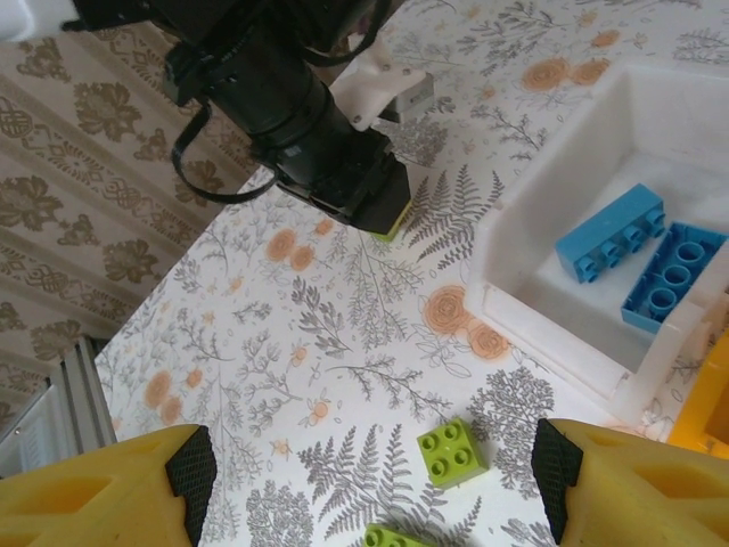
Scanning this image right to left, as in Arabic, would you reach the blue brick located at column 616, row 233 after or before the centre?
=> before
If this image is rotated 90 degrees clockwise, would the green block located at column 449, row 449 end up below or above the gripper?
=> below
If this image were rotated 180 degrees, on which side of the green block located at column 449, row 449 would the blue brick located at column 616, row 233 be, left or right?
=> left
